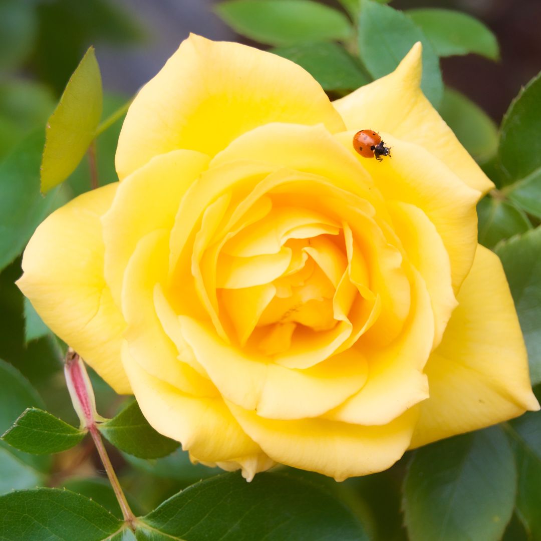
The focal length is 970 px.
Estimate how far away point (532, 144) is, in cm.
23.4
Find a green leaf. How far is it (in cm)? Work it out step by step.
Pixel: (72, 122)
Opposite edges: (47, 191), (93, 48)
Size in the image = sqrt((93 - 47)**2 + (191 - 48)**2) = 150 px
Real size ~ 3.1 cm
Distance from the camera = focal length * real size / size in the image = 970 * 3.1 / 150 = 20.0 cm
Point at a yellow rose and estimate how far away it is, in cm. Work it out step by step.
Pixel: (287, 270)
Opposite edges: (82, 195), (526, 372)
Size in the image = sqrt((526 - 82)**2 + (372 - 195)**2) = 478 px
Real size ~ 8.7 cm
Distance from the camera = focal length * real size / size in the image = 970 * 8.7 / 478 = 17.7 cm
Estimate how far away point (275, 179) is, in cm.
17.0
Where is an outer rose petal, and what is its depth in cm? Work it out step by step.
Pixel: (217, 100)
Opposite edges: (124, 123), (312, 79)
Size in the image = sqrt((312 - 124)**2 + (123 - 79)**2) = 193 px
Real size ~ 3.5 cm
Distance from the camera = focal length * real size / size in the image = 970 * 3.5 / 193 = 17.6 cm
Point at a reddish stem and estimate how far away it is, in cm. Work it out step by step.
Pixel: (89, 423)
Opposite edges: (68, 349), (132, 528)
Size in the image = sqrt((132 - 68)**2 + (528 - 349)**2) = 190 px
Real size ~ 4.0 cm
Distance from the camera = focal length * real size / size in the image = 970 * 4.0 / 190 = 20.4 cm
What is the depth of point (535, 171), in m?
0.235
